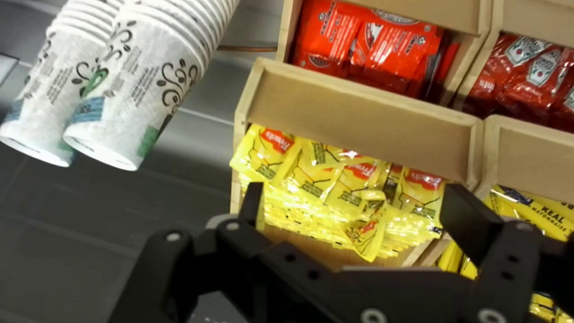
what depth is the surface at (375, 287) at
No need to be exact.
9 centimeters
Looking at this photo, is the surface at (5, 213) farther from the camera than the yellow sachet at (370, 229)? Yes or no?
yes
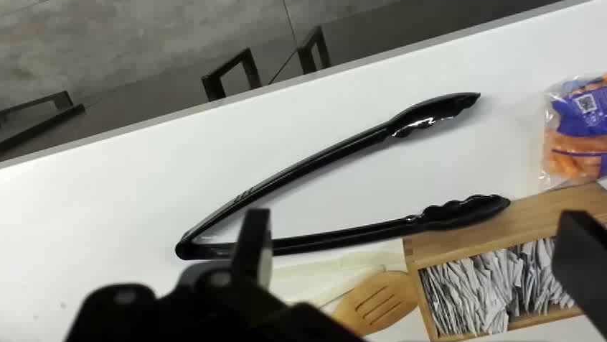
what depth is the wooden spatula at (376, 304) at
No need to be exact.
50 centimeters
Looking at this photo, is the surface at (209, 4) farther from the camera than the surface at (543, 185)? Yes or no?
yes
